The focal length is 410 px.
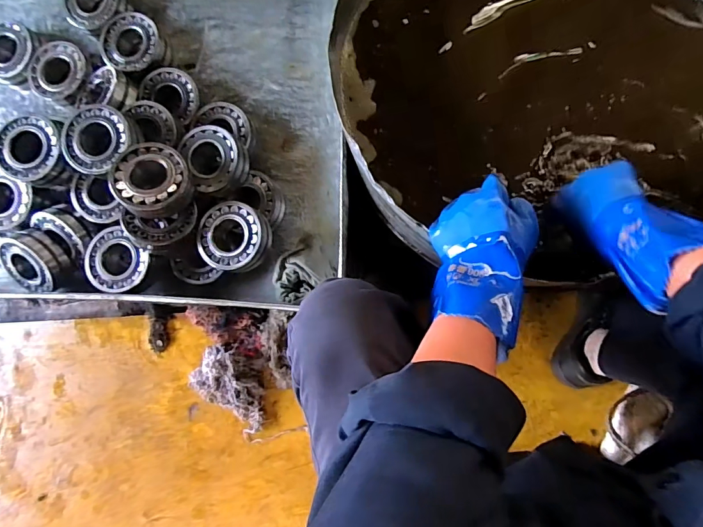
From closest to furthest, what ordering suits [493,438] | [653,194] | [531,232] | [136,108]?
1. [493,438]
2. [531,232]
3. [653,194]
4. [136,108]

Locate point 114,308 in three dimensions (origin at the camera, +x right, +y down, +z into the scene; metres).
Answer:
(-0.499, 0.096, 0.897)

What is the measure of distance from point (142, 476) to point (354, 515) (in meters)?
0.859

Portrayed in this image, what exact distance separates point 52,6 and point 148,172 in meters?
0.447

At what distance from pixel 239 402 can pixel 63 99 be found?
0.638 m

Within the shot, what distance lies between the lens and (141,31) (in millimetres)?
730

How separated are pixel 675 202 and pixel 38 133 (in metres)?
0.924

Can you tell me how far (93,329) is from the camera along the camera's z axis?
0.888 m

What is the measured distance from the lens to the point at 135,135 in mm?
687

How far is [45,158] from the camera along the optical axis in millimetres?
663

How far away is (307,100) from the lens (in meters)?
0.746

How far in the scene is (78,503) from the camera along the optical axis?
0.913 m

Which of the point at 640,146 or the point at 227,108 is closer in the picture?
the point at 640,146

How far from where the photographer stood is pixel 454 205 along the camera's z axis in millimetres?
444

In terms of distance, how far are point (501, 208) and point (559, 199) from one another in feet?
0.414

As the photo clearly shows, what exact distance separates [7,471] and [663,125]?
1.408 meters

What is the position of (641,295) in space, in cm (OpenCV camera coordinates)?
(27.7, 3.0, 37.4)

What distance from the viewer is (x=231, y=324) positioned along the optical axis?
80.8cm

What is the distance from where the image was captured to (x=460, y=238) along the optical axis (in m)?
0.429

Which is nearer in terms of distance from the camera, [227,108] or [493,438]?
[493,438]

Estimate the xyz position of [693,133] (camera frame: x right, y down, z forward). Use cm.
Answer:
(44.5, -16.9, 50.6)

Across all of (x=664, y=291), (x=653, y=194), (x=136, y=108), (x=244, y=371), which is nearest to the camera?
(x=664, y=291)
